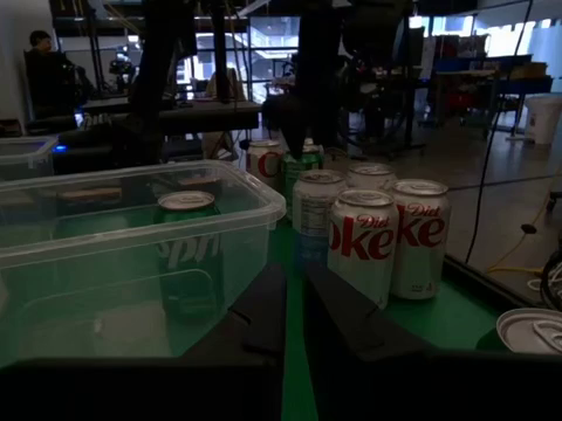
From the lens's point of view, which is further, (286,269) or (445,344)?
(286,269)

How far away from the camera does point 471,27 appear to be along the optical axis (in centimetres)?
447.7

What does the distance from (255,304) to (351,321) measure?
0.061 ft

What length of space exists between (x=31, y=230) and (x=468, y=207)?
3.118 m

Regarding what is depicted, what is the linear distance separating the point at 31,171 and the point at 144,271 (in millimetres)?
250

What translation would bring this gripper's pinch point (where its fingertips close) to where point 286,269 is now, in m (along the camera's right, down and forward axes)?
(0.005, 0.056, 0.374)

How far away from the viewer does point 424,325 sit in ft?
1.242

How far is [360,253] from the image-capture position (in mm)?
359

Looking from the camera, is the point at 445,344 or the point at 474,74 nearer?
the point at 445,344

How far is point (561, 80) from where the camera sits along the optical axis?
4.258 m

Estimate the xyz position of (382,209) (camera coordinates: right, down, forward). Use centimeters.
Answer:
(9.1, 0.0, 35.9)

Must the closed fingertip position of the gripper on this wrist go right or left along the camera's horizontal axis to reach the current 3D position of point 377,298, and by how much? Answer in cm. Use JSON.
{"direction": "right", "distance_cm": 9.3}

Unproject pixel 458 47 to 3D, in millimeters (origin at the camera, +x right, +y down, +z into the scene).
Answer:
(1937, -1798, 4370)

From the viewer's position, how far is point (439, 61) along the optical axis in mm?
4368

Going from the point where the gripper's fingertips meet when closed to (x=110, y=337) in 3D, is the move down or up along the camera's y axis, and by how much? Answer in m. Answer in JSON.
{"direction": "down", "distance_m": 0.073}

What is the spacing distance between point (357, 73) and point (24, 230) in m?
0.445

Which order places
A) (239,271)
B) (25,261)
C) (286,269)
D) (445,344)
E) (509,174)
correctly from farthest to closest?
1. (509,174)
2. (286,269)
3. (445,344)
4. (239,271)
5. (25,261)

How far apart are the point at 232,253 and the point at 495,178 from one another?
12.628ft

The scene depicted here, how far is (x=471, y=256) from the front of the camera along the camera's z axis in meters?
2.319

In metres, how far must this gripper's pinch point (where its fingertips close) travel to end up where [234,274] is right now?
0.176

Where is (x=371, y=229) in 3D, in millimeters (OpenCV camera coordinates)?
(80, 17, 351)

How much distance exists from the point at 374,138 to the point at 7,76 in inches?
162.35

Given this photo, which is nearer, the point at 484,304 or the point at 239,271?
the point at 239,271

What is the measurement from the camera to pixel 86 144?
1023 millimetres

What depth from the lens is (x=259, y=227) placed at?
0.883 ft

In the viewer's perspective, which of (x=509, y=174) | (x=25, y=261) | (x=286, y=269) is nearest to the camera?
(x=25, y=261)

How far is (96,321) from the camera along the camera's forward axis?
25.6 centimetres
